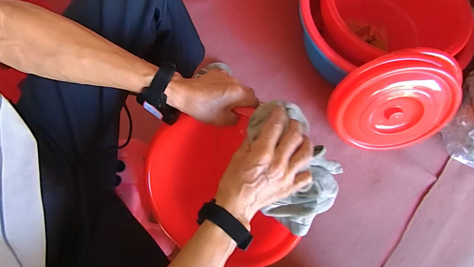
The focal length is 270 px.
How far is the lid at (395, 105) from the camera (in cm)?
73.1
